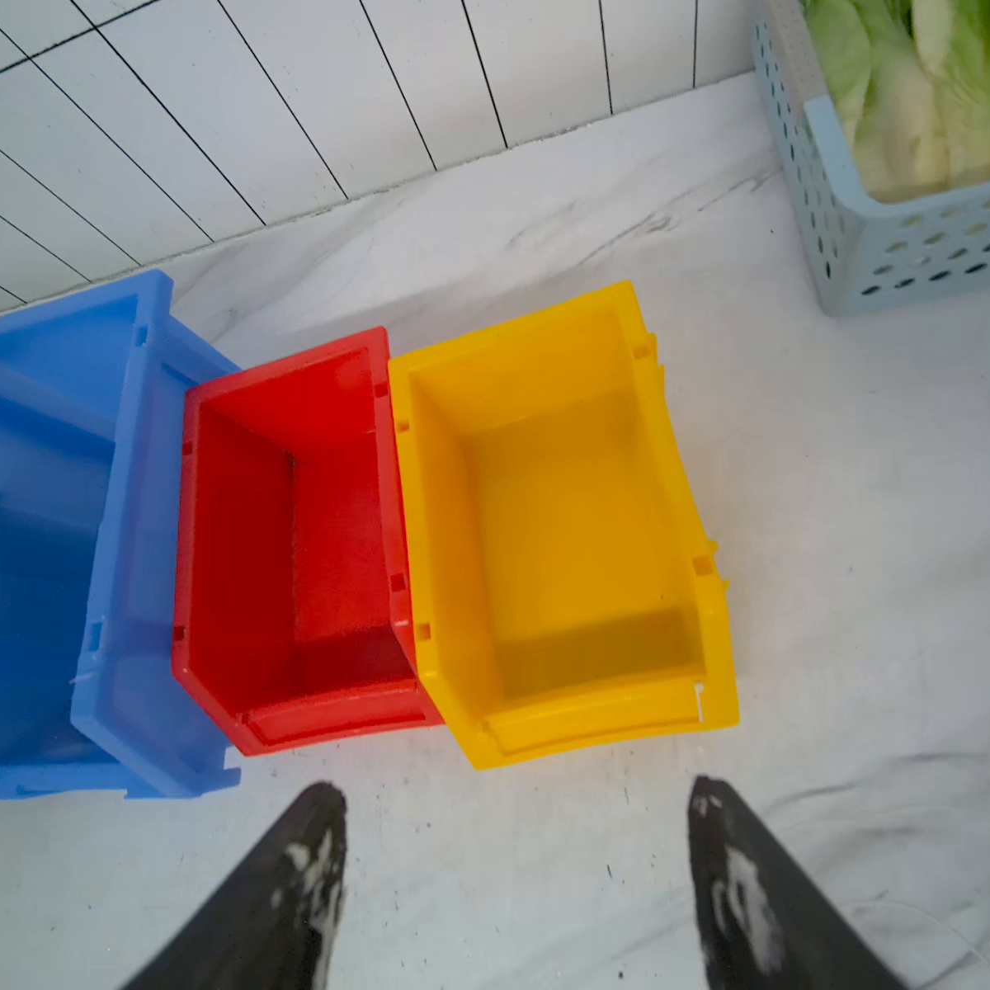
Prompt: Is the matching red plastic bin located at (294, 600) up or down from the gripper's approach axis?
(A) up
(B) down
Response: (B)

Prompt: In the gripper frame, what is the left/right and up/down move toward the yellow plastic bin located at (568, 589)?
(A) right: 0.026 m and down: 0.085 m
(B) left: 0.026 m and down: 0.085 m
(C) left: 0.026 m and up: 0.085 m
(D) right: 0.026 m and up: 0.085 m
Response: (A)

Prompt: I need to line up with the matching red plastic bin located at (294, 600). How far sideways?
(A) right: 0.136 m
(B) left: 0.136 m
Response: (B)

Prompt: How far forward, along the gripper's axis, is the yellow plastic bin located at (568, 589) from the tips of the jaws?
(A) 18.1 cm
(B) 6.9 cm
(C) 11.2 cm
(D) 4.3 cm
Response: (A)

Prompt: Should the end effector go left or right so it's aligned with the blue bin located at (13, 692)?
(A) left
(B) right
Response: (A)

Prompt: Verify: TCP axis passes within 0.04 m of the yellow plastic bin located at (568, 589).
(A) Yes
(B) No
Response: (B)

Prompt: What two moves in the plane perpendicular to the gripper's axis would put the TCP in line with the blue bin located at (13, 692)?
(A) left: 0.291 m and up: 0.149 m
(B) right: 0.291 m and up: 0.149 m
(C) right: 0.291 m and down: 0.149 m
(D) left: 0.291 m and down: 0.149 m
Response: (D)

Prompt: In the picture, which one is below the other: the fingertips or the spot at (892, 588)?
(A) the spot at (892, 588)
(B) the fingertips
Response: (B)

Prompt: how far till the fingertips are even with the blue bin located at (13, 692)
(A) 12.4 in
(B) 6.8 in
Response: (B)

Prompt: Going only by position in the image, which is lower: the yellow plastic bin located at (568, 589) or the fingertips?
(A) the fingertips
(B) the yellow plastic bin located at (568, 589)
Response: (A)

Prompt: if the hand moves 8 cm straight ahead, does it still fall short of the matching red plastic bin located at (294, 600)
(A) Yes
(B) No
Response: (A)

